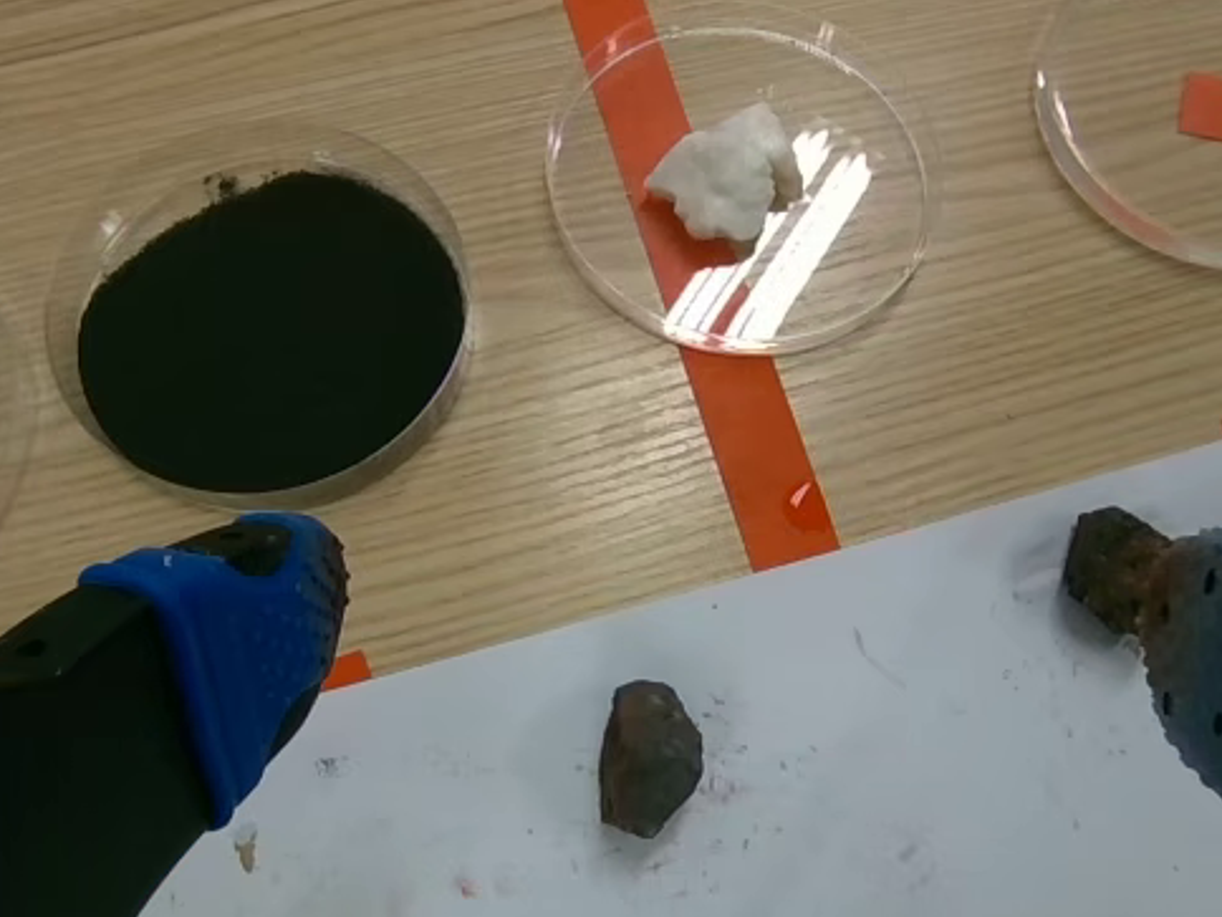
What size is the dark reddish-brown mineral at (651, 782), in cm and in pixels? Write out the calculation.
True span ≈ 2.9 cm
Edges: (651, 683), (651, 837)
Span in pixels = 837 - 683 = 154 px
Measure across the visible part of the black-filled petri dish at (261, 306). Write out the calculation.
True span ≈ 9.3 cm
Edges: (49, 315), (470, 315)
Span in pixels = 470 - 49 = 421 px
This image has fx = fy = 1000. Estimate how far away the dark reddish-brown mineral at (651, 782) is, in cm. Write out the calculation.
Distance from the camera = focal length · true span / span in pixels = 1000 · 2.9 / 154 = 18.8 cm
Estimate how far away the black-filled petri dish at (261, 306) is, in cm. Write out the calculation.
Distance from the camera = focal length · true span / span in pixels = 1000 · 9.3 / 421 = 22.1 cm
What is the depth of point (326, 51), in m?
0.24
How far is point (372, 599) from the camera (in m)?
0.21
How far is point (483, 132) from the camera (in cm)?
23.8
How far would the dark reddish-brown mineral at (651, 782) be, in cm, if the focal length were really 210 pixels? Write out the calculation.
Distance from the camera = focal length · true span / span in pixels = 210 · 2.9 / 154 = 4.0 cm
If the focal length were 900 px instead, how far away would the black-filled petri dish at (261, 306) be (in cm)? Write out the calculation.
Distance from the camera = focal length · true span / span in pixels = 900 · 9.3 / 421 = 19.9 cm
